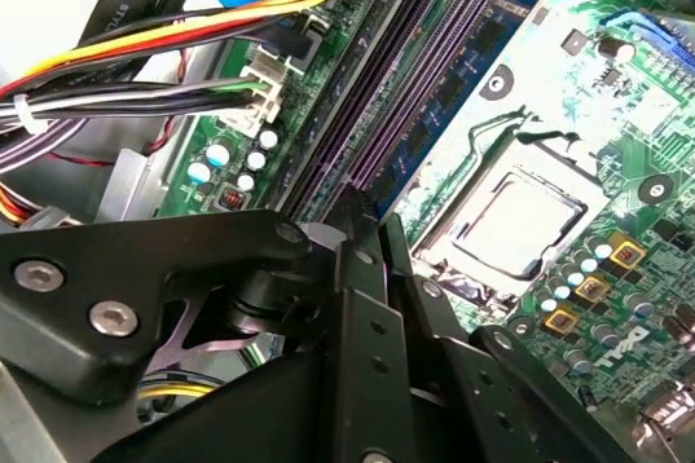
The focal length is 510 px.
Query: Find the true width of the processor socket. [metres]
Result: Approx. 0.056 metres.
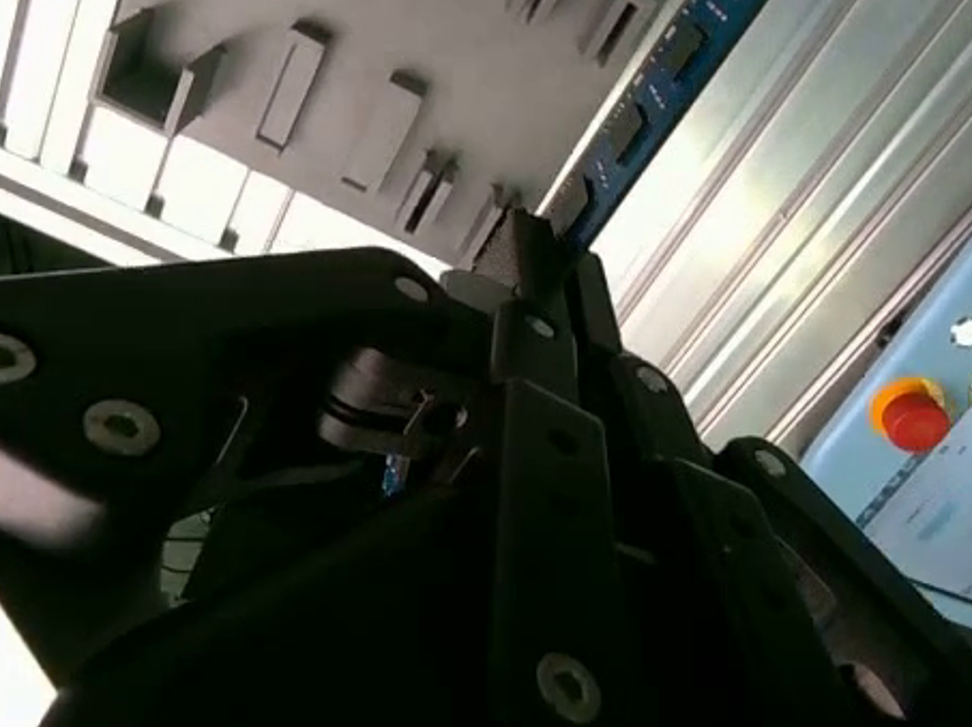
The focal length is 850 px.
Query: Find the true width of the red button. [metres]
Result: Approx. 0.030 metres.
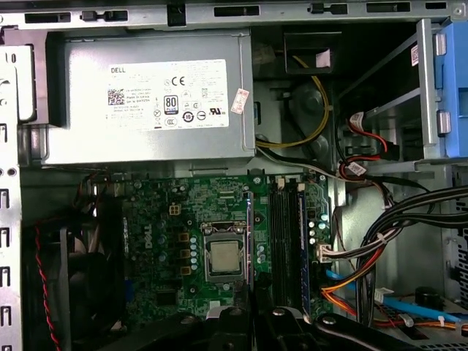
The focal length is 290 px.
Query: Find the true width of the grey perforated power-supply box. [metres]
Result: Approx. 0.079 metres.
